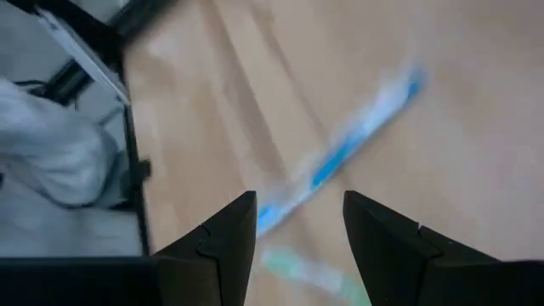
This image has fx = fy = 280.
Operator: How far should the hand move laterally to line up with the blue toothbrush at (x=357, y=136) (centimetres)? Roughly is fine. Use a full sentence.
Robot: The lateral shift required before the jaws line up with the blue toothbrush at (x=357, y=136) is 6 centimetres right.
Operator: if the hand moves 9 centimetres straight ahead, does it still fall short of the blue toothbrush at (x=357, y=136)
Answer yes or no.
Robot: Yes
